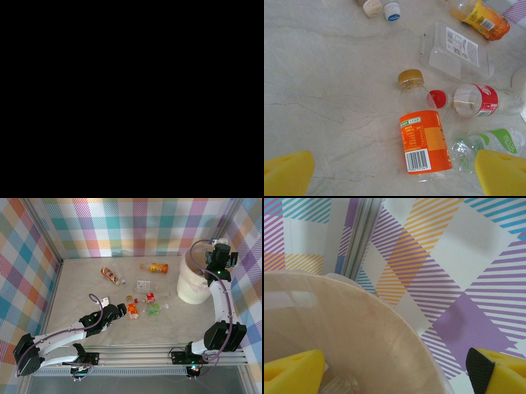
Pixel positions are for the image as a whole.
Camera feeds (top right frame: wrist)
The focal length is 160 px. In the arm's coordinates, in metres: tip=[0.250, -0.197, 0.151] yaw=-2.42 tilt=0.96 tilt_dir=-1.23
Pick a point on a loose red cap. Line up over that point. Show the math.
Loose red cap: at (438, 98)
Going straight down, the gripper lands at: (344, 164)
Gap right in the picture: about 0.123 m
Gap up in the picture: about 0.094 m
Picture right, in the arm's axes = (cos(yaw), sin(yaw)) = (cos(-2.42), sin(-2.42)) = (-0.751, -0.661)
Picture up, in the arm's axes = (-sin(yaw), cos(yaw)) = (0.661, -0.751)
Move = gap right * picture right + gap up * picture up = 0.123 * (-0.751, -0.661) + 0.094 * (0.661, -0.751) = (-0.030, -0.152) m
Target = tip + move = (0.250, -0.197) + (-0.030, -0.152) = (0.220, -0.349) m
Distance to move = sqrt((-0.030)^2 + (-0.152)^2) = 0.155 m
Already lined up (within 0.02 m)? 0.155 >= 0.02, so no
